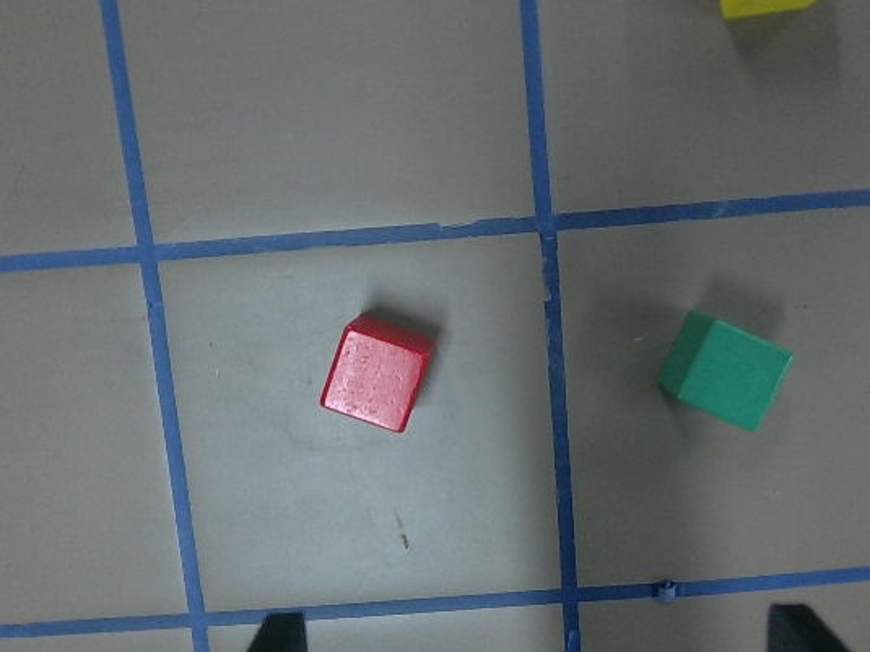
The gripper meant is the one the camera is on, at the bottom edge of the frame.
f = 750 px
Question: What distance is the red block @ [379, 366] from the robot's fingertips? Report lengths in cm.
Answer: about 26.1 centimetres

